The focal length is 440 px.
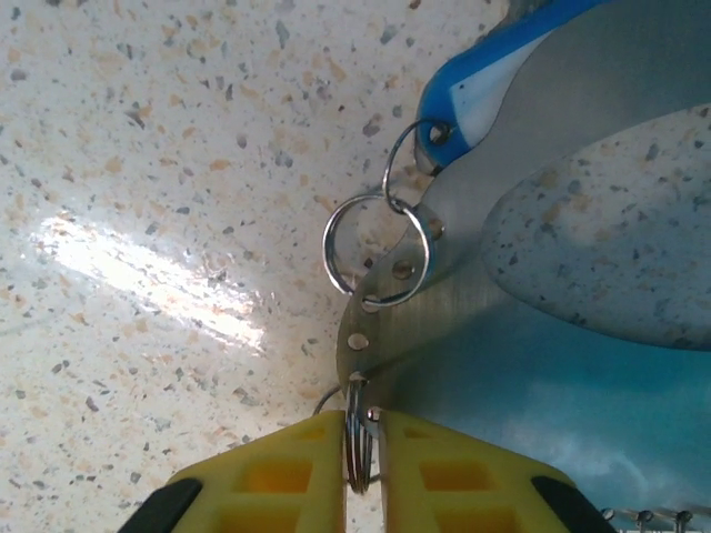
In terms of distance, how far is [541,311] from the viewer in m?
0.094

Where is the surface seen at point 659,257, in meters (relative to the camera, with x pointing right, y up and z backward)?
(0.064, 0.003, -0.091)

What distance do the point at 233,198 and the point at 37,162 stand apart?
0.132ft

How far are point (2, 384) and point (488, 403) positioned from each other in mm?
115

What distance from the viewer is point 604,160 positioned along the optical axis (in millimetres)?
85

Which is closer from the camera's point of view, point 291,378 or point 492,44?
point 492,44

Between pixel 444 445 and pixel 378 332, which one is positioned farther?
pixel 378 332

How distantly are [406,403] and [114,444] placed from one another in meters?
0.073

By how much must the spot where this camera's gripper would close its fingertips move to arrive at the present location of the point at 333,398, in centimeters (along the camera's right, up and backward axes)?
(-0.7, 0.5, -0.9)

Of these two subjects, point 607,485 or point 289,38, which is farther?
point 607,485

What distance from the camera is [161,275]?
0.094 metres

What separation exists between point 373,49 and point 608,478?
0.364ft

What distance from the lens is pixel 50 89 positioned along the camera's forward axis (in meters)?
0.083

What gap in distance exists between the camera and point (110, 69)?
3.21 inches

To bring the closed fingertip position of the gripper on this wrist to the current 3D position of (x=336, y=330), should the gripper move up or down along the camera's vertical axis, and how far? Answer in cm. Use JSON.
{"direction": "up", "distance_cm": 2.1}

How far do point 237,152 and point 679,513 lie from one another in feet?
0.444

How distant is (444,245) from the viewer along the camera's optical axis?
9.0cm

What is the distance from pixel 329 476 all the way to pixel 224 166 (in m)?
0.061

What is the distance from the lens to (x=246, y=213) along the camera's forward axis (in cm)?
9.0

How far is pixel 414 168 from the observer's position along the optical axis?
8.6 centimetres

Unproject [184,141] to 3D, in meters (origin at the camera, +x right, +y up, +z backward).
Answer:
(-0.034, 0.026, -0.085)

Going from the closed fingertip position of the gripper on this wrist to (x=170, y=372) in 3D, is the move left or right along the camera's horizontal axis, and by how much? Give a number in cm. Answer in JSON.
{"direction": "left", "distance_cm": 4.5}

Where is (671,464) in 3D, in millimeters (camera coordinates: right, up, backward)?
(75, -46, -103)

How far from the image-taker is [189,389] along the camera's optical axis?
0.335 ft

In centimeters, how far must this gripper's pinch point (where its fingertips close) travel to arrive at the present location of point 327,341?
2.1
